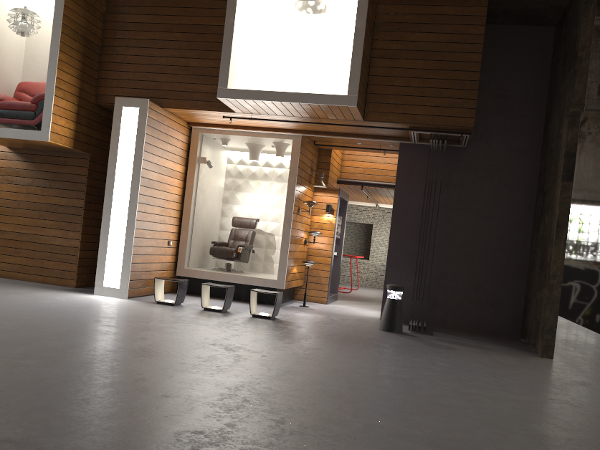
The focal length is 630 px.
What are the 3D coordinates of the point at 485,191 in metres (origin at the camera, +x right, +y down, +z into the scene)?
(3.05, -0.54, 10.51)

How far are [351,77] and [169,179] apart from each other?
3.79 metres

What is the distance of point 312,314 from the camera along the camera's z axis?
10464 millimetres

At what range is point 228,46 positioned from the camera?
9.06m

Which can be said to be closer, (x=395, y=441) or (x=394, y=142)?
(x=395, y=441)

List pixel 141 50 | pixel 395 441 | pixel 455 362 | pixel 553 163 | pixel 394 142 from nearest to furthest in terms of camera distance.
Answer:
1. pixel 395 441
2. pixel 455 362
3. pixel 553 163
4. pixel 141 50
5. pixel 394 142

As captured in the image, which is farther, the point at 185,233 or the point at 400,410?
the point at 185,233

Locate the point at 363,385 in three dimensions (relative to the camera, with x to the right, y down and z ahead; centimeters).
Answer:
(53, 136, 532)

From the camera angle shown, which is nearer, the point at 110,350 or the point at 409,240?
the point at 110,350

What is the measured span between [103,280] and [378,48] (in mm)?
5471

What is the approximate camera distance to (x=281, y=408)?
14.1 ft

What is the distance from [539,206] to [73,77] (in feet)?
24.5

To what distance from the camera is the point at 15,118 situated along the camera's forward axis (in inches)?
379

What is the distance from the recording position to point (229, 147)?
12868mm

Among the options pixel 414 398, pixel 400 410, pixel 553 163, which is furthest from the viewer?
pixel 553 163

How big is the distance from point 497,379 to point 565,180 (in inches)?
130

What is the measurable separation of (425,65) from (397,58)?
43 centimetres

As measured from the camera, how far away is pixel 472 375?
6.40 metres

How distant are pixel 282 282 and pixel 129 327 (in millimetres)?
4271

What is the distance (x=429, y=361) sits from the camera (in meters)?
6.99

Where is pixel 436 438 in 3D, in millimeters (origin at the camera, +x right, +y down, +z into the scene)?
(866, 1354, 3989)

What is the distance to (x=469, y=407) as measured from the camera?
498 cm

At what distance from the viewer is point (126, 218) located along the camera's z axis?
9.73 m
